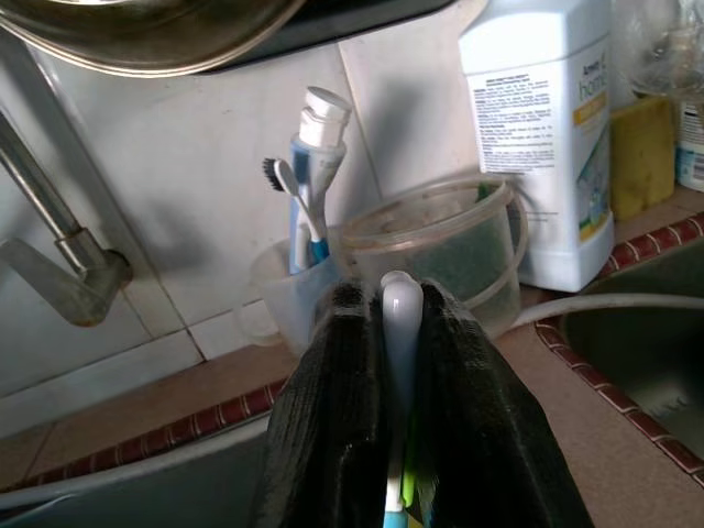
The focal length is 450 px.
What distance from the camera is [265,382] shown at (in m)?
0.337

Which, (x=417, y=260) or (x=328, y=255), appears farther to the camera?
(x=328, y=255)

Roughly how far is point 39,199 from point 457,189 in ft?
0.925

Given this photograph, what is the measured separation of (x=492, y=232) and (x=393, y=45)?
159 mm

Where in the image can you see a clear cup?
(287, 287)

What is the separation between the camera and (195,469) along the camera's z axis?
0.309 metres

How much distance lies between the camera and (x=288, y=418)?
0.062 m

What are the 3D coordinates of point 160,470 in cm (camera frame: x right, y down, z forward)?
(-13.6, 14.5, 30.2)

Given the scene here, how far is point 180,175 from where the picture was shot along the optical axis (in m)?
0.324

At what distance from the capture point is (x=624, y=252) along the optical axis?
35.2 cm

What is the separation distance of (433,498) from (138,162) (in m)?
0.316

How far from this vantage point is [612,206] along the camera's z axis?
0.385 metres

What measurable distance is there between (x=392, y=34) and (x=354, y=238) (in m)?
0.159

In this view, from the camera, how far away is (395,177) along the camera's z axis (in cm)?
36.3

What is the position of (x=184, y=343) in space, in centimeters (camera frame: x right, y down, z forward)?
(-14.7, 7.1, 37.5)

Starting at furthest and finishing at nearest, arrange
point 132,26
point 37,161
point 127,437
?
point 127,437
point 37,161
point 132,26

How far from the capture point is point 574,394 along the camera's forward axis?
0.812 ft

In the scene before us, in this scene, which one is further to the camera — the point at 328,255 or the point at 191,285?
the point at 191,285
